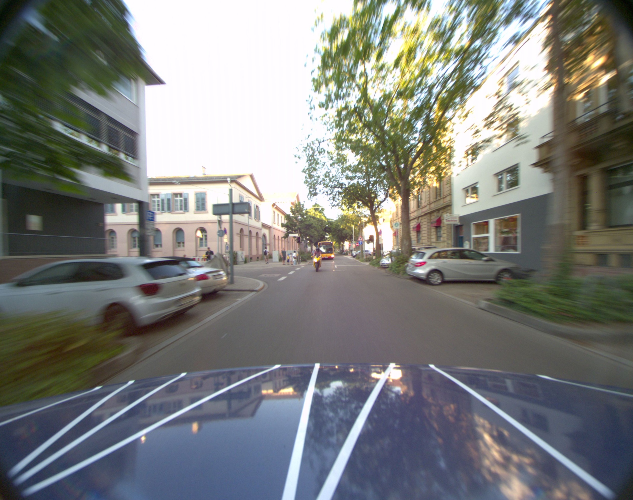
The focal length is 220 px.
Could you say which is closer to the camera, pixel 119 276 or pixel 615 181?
pixel 119 276

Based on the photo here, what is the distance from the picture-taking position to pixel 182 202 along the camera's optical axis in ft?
78.3

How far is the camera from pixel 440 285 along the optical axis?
9.08 m

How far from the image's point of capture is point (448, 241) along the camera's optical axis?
62.7 feet

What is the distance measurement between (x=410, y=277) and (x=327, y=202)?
17.1 m

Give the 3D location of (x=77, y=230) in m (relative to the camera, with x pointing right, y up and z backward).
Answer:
(-11.43, 1.03, -10.56)

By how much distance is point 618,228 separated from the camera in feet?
26.7

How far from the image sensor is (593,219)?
864cm

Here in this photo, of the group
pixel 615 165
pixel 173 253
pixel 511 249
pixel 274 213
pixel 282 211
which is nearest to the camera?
pixel 615 165

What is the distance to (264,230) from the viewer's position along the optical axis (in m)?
34.3

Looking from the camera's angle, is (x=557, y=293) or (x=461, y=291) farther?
(x=461, y=291)

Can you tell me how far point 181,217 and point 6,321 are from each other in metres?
21.4

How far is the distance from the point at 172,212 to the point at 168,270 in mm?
22018

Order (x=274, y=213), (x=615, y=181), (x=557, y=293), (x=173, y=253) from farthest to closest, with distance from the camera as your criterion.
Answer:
(x=274, y=213) > (x=173, y=253) > (x=615, y=181) > (x=557, y=293)

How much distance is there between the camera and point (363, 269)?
18.3 metres

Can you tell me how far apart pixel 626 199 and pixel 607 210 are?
2.10 ft

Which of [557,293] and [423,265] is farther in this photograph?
[423,265]

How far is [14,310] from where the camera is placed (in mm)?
3894

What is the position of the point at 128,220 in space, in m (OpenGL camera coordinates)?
(-19.86, 3.33, -23.26)

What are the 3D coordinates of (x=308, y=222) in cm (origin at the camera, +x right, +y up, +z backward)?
(-131, 400, -2967)

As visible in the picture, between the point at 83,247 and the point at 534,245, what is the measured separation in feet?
73.7

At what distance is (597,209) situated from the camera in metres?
8.57

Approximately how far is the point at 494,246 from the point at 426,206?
10691 mm
